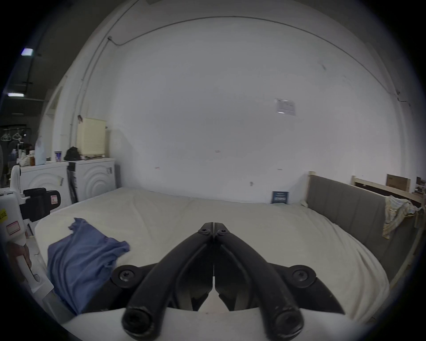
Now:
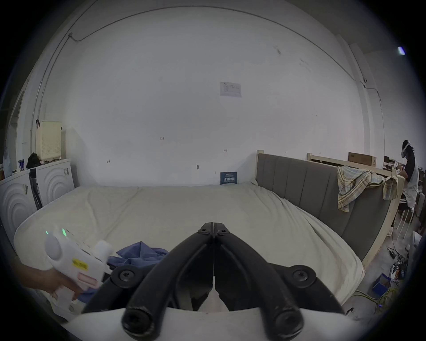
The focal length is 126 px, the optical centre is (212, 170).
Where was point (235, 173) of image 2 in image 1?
[287, 193]
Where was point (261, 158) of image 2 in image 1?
[313, 180]
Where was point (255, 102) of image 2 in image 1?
[308, 121]
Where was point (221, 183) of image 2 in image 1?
[272, 202]
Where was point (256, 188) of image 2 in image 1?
[307, 211]
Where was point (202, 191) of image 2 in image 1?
[256, 210]
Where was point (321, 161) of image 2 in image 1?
[364, 185]
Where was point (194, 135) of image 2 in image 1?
[250, 151]
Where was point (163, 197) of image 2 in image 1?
[218, 212]
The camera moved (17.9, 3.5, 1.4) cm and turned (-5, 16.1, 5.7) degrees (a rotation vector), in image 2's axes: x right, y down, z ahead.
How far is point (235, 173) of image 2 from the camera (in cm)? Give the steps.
In image 1: (287, 193)
Lens distortion: too large to triangulate
Depth ≈ 127.6 cm
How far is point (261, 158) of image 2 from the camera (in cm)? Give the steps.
In image 1: (313, 180)
Lens distortion: too large to triangulate
Depth ≈ 110.1 cm
